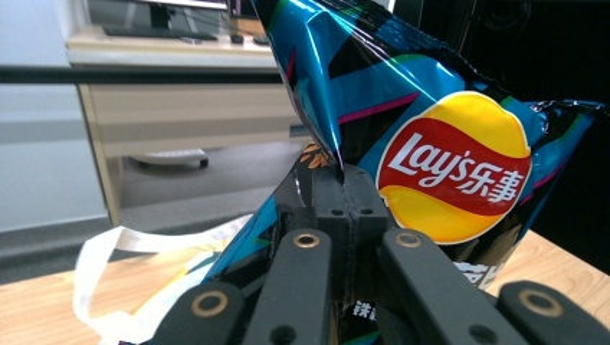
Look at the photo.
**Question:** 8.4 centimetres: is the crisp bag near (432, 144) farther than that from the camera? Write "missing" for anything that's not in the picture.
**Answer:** Yes

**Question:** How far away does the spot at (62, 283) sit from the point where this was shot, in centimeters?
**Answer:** Approx. 34.1 centimetres

